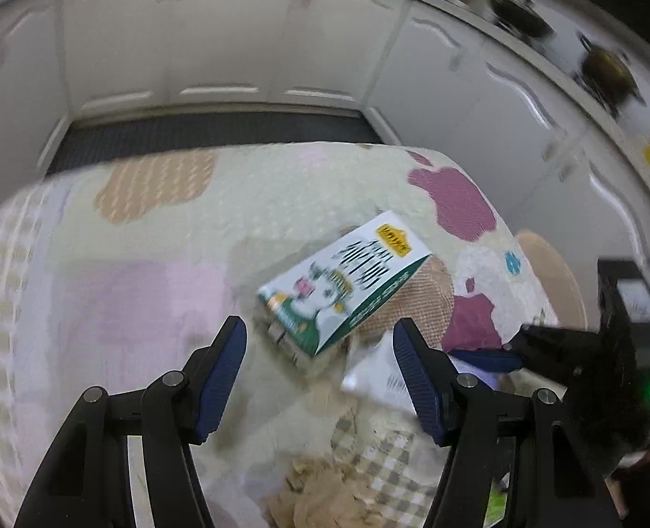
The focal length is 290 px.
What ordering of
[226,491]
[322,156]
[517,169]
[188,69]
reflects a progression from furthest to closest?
[188,69] > [517,169] > [322,156] > [226,491]

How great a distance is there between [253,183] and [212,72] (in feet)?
3.407

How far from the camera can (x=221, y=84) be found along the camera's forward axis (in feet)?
3.203

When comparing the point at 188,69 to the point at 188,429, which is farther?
the point at 188,69

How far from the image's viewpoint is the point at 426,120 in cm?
94.6

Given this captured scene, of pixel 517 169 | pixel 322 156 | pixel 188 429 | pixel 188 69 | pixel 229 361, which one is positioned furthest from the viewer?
pixel 188 69

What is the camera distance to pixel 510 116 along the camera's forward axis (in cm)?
63.1

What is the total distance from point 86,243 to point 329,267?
181 mm

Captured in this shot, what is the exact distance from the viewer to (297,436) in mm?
150

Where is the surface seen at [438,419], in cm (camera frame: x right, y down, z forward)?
(3.1, 4.2, 6.7)

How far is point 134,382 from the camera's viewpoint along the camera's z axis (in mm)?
135

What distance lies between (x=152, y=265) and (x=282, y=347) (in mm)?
105

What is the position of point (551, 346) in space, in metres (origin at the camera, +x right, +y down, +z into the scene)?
(0.158, 0.059, 0.152)

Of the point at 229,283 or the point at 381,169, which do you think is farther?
the point at 381,169

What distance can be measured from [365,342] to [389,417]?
0.181 feet

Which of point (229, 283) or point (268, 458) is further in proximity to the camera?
point (229, 283)

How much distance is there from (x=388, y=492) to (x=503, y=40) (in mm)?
997

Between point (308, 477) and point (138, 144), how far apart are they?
3.896 feet

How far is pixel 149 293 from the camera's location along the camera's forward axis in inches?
6.54

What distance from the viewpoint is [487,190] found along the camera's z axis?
30.50 inches

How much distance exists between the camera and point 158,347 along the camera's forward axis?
0.152m

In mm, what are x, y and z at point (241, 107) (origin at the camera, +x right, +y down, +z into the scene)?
(-363, -687, 1111)

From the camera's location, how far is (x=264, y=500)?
12.3 centimetres
